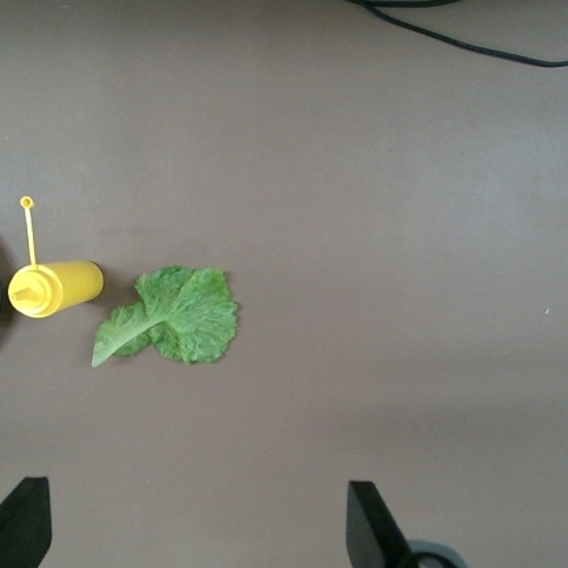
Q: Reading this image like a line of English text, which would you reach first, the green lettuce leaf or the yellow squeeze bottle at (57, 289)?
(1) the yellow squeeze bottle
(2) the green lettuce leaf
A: 1
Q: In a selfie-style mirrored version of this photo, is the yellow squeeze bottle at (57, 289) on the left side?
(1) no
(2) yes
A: 1
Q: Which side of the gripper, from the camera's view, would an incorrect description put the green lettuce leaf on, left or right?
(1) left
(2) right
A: 2
